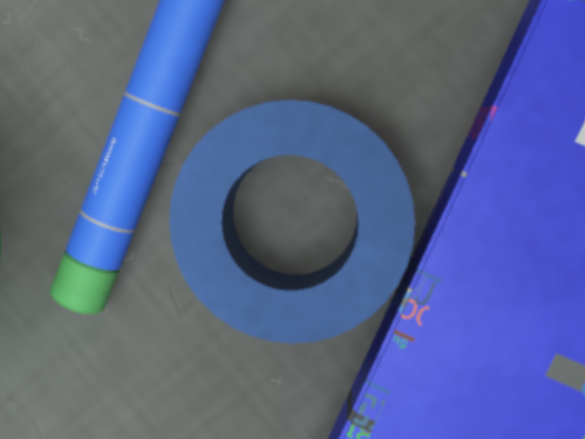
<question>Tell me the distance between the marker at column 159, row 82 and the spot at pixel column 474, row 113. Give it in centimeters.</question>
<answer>7.8 cm</answer>
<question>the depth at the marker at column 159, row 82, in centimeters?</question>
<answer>17.4 cm</answer>
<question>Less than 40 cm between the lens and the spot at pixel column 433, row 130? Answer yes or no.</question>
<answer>Yes</answer>
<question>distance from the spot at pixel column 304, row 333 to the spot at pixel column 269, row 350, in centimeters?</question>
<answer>2.4 cm</answer>
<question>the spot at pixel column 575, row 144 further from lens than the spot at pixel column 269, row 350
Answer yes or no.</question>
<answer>No</answer>
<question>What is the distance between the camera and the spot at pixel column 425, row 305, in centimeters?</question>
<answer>17.5 cm</answer>
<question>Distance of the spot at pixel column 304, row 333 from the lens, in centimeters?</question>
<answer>17.5 cm</answer>
